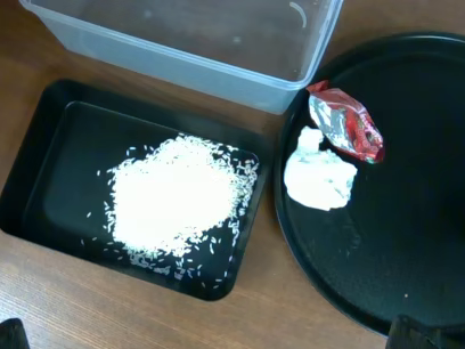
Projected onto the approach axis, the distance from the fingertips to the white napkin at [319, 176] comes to 305 millimeters.
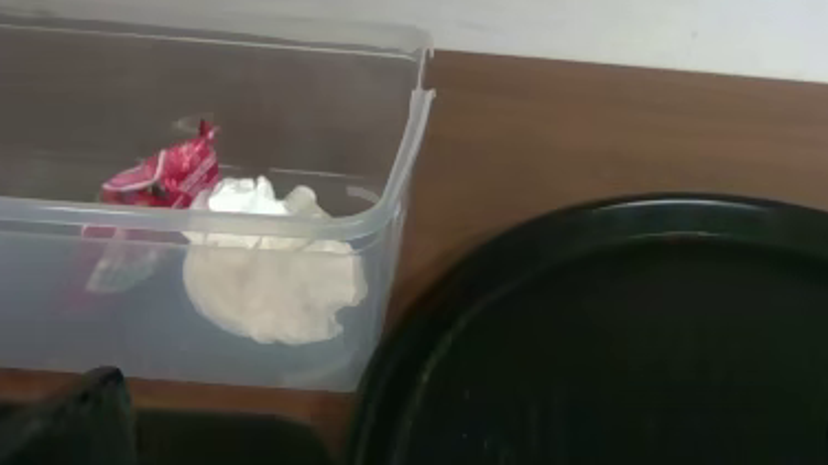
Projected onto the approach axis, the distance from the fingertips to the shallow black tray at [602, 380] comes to 164 millimeters.
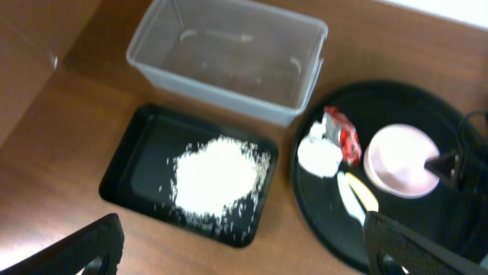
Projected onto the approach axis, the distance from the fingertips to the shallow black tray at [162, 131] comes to 361 millimeters.
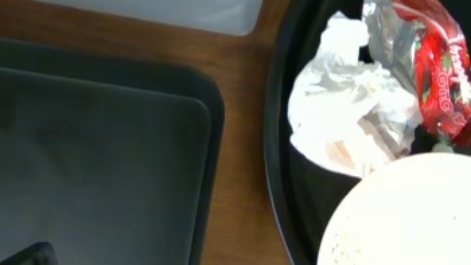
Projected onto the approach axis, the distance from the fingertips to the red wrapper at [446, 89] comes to 146 millimeters.
